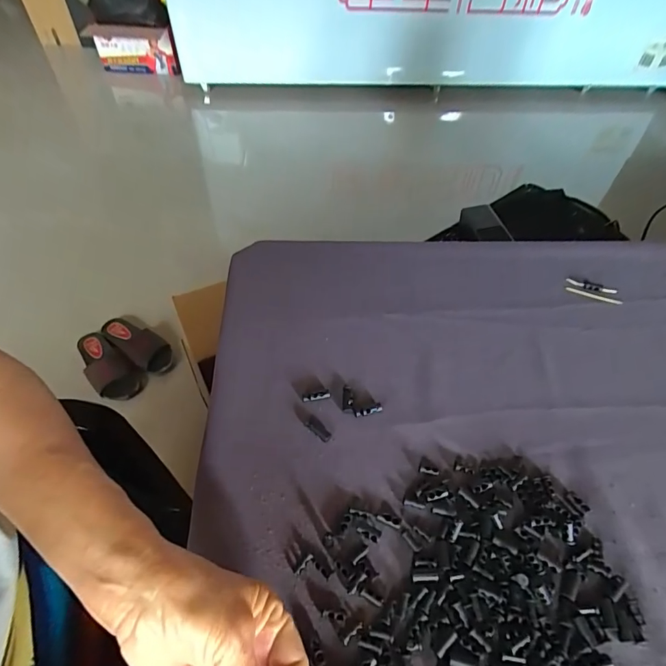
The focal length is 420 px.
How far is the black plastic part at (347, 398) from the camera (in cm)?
37.7
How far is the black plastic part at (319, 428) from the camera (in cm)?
35.9
